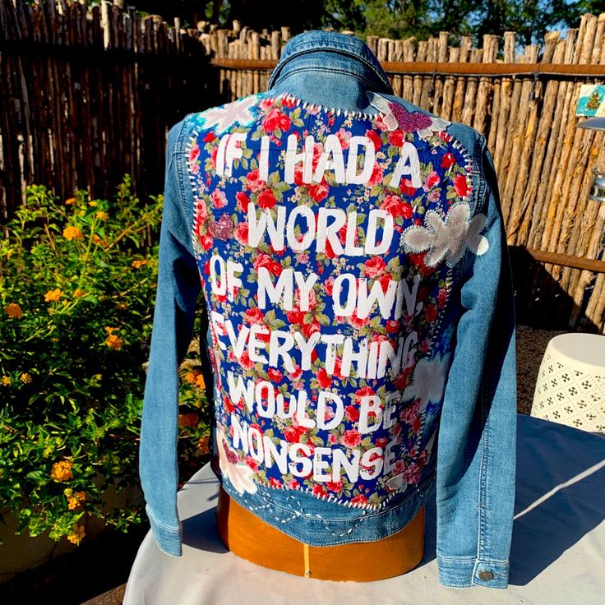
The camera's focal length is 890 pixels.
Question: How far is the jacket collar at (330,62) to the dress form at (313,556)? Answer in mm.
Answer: Around 676 mm

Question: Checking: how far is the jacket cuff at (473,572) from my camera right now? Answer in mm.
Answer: Around 1248 mm

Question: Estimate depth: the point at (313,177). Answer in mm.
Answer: Around 1096 mm

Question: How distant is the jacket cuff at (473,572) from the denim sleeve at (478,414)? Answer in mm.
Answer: Around 225 mm

